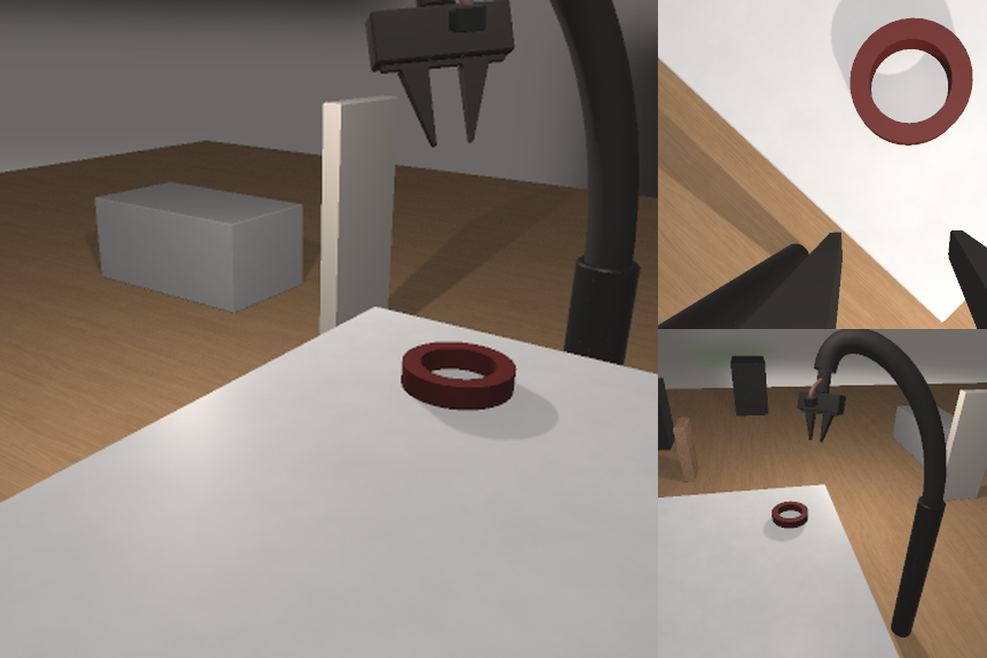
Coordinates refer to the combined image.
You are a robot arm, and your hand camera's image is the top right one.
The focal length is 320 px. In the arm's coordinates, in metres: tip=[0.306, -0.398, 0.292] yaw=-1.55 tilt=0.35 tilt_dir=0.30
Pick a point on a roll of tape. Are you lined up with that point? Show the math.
Roll of tape: pixel (926, 43)
Going straight down, the gripper lands at: (896, 200)
Gap right in the image: about 0.029 m
Gap up in the image: about 0.146 m
Image right, in the arm's axes = (cos(yaw), sin(yaw)) = (cos(-1.55), sin(-1.55)) = (0.021, -1.000)
Image up, in the arm's axes = (-sin(yaw), cos(yaw)) = (1.000, 0.021)
Move = gap right * image right + gap up * image up = 0.029 * (0.021, -1.000) + 0.146 * (1.000, 0.021) = (0.147, -0.026) m
Target = tip + move = (0.306, -0.398) + (0.147, -0.026) = (0.453, -0.424) m
Length of the move = sqrt(0.147^2 + (-0.026)^2) = 0.149 m
Lined up (within 0.02 m)? 0.149 >= 0.02, so no
